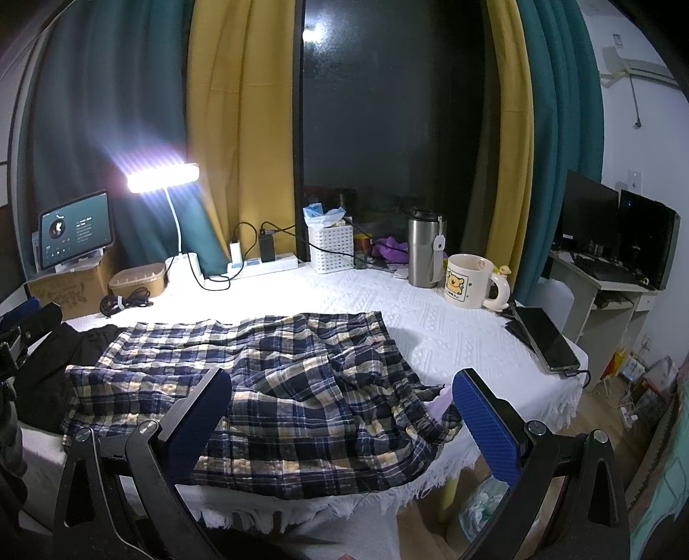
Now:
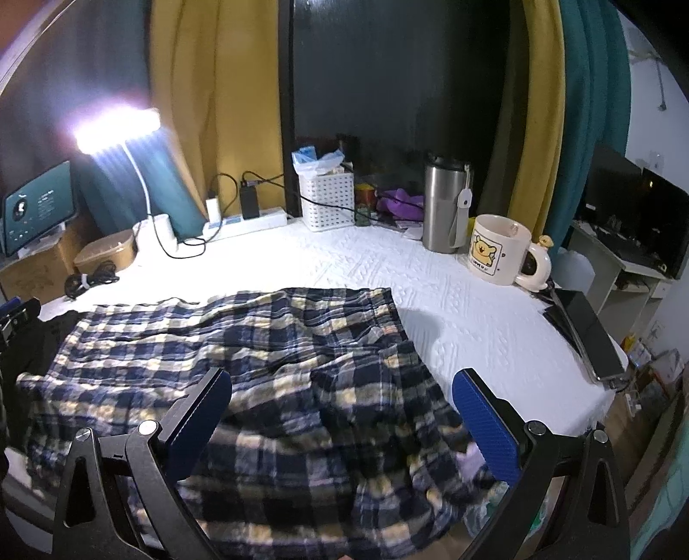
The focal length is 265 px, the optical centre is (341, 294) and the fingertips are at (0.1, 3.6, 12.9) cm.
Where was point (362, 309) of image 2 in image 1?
[360, 325]
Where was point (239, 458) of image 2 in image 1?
[279, 409]
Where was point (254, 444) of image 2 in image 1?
[289, 402]
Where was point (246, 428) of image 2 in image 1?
[281, 397]
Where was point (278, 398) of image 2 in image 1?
[306, 372]
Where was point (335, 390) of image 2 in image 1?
[343, 369]
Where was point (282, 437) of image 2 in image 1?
[308, 398]
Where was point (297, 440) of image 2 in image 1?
[318, 398]
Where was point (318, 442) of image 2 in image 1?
[333, 396]
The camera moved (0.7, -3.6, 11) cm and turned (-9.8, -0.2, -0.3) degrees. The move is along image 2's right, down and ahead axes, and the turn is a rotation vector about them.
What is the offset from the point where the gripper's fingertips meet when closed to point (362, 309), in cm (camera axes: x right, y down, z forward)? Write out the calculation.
Same point in image 1: (360, 325)
Lens distortion: small
With the camera's turn undone = (360, 325) rotated by (9.8, 0.2, 0.3) degrees = (361, 280)
Shift in y = 280 - 309 = -29 px
Pixels from centre = 280 - 294 = -14 px
Depth = (focal length · move down - pixels from centre · move ahead) / shift = (265 · (-3.6) - (-14) · 11) / (-29) = (-954 - (-154)) / (-29) = -800 / (-29) = 27.6 cm
Right of the camera = (x - centre x) · depth / focal length = (362 - 341) · 27.6 / 265 = 2.2 cm
Down from the camera = (y - centre y) · depth / focal length = (309 - 294) · 27.6 / 265 = 1.6 cm
Offset = (right, down, depth) - fingertips = (2.2, 1.6, 27.6) - (0.1, 3.6, 12.9) = (2.1, -2.0, 14.7) cm
Between the fingers? no
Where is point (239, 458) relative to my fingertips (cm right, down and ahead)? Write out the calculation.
Same point in image 1: (279, 409)
Lens distortion: too large to triangulate
Depth ≈ 13.6 cm
Right of the camera ≈ -6.5 cm
Down from the camera ≈ 10.5 cm
Offset = (right, down, depth) - fingertips = (-6.5, 10.5, 13.6) - (0.1, 3.6, 12.9) = (-6.6, 6.9, 0.7) cm
Between the fingers? no
